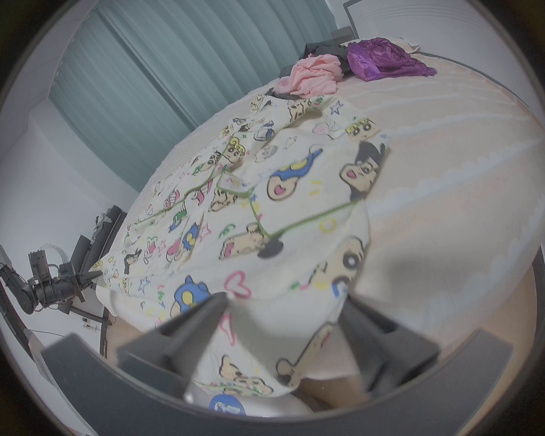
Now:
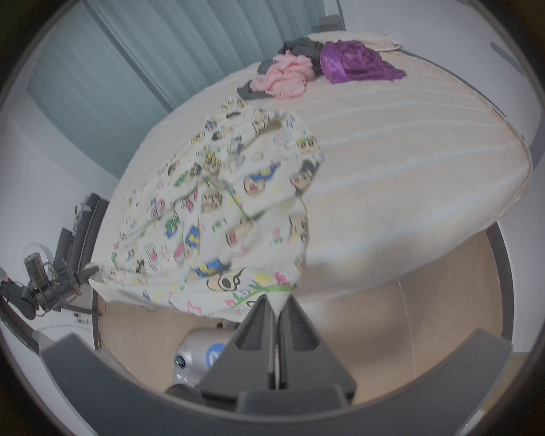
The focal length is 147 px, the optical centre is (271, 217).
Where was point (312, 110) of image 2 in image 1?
[354, 102]
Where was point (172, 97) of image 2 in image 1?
[194, 117]
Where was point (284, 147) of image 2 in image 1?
[328, 137]
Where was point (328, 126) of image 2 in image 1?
[382, 114]
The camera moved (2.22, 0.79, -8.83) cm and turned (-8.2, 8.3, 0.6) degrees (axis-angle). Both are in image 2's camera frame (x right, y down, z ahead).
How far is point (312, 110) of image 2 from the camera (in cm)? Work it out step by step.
Match in image 1: (354, 102)
Lens distortion: too large to triangulate
Estimated depth ≈ 25.9 cm
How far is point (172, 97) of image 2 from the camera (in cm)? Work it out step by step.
Match in image 1: (194, 117)
Lens distortion: too large to triangulate
Estimated depth ≈ 103.4 cm
